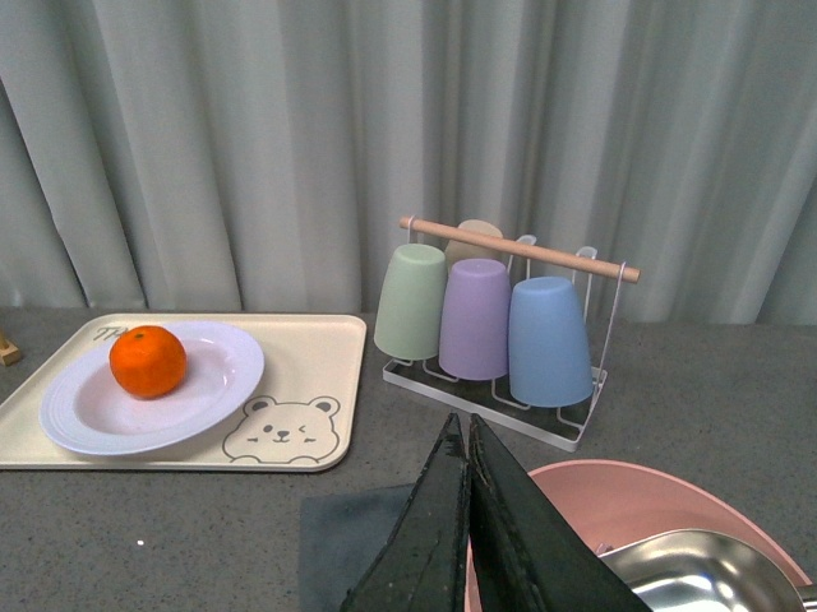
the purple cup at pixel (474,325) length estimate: 118 millimetres.
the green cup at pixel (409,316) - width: 66 millimetres.
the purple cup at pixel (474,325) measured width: 64 millimetres.
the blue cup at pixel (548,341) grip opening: 70 millimetres.
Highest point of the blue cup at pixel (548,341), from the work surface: 165 millimetres.
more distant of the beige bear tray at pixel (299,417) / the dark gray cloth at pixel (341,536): The beige bear tray.
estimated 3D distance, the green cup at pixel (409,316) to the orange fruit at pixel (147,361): 284 millimetres.
